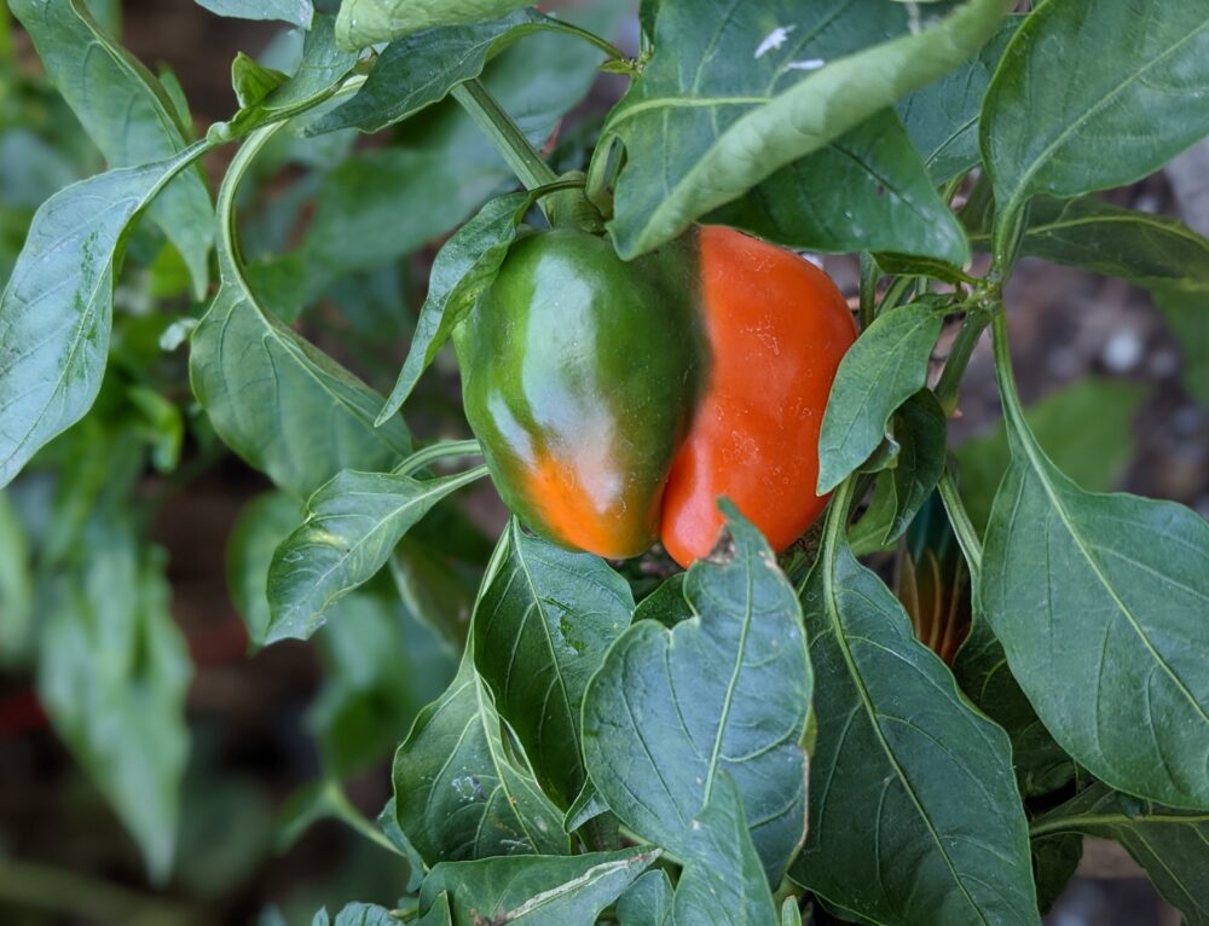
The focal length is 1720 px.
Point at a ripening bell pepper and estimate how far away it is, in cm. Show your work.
Position in the image: (654, 386)
Edge pixels: (462, 389), (828, 386)
Apparent size = √((828 − 462)² + (389 − 386)²) = 366 px
True size ≈ 7.2 cm
Depth = focal length × true size / apparent size = 1720 × 7.2 / 366 = 33.8 cm
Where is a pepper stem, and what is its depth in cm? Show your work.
Position in the image: (525, 158)
Edge pixels: (460, 84), (591, 231)
Apparent size = √((591 − 460)² + (231 − 84)²) = 197 px
True size ≈ 4.2 cm
Depth = focal length × true size / apparent size = 1720 × 4.2 / 197 = 36.7 cm
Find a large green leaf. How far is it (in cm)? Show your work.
Position in the image: (710, 705)
Edge pixels: (677, 850), (746, 524)
Apparent size = √((746 − 677)² + (850 − 524)²) = 333 px
True size ≈ 6.2 cm
Depth = focal length × true size / apparent size = 1720 × 6.2 / 333 = 32.0 cm
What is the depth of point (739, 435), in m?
0.337
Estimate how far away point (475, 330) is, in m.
0.344
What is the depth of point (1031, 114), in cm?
32.0
